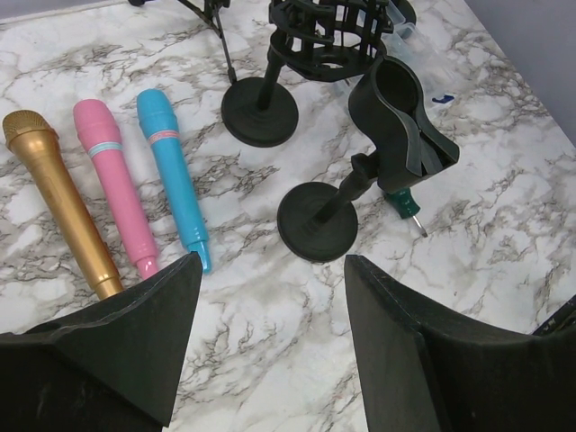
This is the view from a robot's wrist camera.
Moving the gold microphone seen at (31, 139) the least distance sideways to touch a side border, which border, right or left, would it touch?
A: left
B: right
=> A
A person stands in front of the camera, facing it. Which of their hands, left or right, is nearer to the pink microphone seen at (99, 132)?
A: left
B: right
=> B
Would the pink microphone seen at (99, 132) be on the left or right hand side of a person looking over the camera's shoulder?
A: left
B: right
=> A
